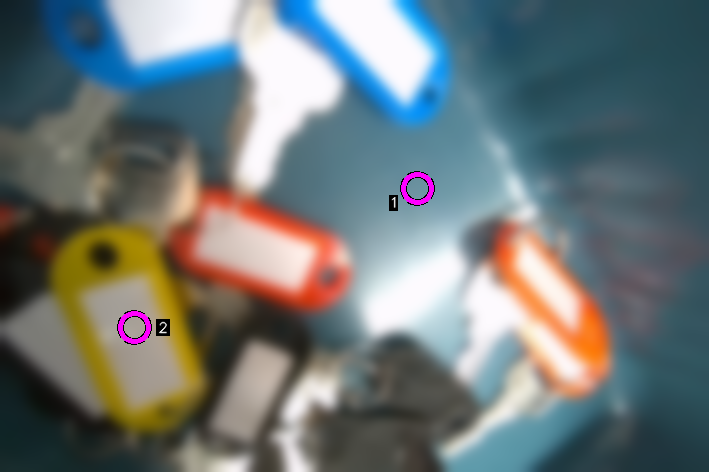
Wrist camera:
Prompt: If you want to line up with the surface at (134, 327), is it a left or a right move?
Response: That's left.

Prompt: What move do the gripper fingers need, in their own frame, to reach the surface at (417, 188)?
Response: Go 0.8in right, 2.5in up and 1.2in forward.

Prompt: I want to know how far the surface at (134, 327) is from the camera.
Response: 3.1in or so.

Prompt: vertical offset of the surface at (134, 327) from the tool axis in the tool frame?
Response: Roughly 1.6in up.

